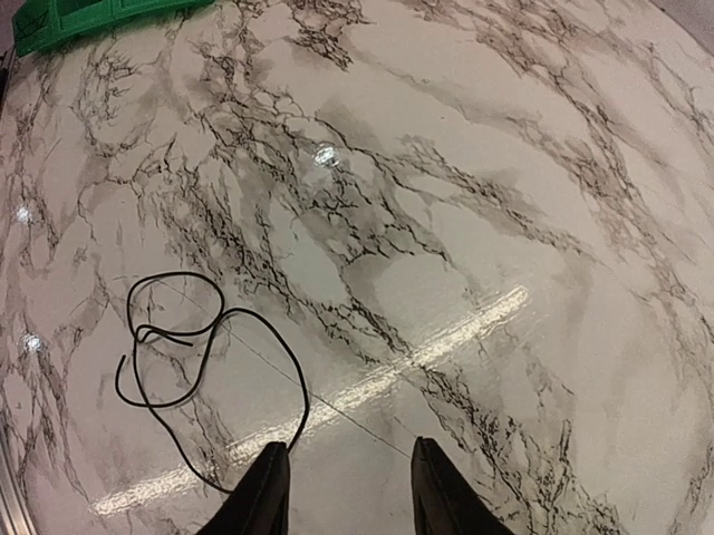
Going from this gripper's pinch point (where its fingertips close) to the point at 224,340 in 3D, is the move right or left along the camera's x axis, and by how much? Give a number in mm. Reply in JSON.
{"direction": "left", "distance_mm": 68}

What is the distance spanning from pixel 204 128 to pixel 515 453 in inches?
10.94

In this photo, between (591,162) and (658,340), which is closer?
(658,340)

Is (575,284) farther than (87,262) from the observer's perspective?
No

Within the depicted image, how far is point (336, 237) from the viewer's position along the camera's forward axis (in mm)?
207

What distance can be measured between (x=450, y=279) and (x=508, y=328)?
0.126 feet

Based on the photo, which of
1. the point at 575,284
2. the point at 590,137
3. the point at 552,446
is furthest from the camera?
the point at 590,137

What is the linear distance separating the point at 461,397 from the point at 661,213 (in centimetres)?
16.4

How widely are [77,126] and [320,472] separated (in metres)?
0.362

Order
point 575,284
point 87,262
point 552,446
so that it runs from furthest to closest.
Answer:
point 87,262
point 575,284
point 552,446

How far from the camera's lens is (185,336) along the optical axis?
0.624 ft

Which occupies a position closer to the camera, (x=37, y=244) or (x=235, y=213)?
(x=235, y=213)

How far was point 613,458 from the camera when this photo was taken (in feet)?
0.478

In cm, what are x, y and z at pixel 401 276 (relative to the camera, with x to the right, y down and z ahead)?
(2.7, 0.6, 19.4)

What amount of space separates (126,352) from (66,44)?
46.8 cm

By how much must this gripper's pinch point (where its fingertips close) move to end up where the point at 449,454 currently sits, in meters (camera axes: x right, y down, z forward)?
(0.047, 0.038, 0.070)

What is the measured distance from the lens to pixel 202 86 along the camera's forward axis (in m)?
0.267

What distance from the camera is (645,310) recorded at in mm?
164

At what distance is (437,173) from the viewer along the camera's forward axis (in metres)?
0.209

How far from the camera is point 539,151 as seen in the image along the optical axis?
0.203 meters

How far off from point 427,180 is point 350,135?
0.184 ft

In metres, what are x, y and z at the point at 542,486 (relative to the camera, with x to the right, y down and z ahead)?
(0.095, 0.108, 0.149)

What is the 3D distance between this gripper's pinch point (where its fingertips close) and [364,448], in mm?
86

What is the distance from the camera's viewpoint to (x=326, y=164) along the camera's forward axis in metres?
0.223

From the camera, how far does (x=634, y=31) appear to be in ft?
0.728

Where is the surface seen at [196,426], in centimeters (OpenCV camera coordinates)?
(-8.3, 8.8, 18.7)

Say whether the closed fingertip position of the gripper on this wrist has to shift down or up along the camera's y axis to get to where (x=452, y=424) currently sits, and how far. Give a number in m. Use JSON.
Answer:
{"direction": "down", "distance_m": 0.024}
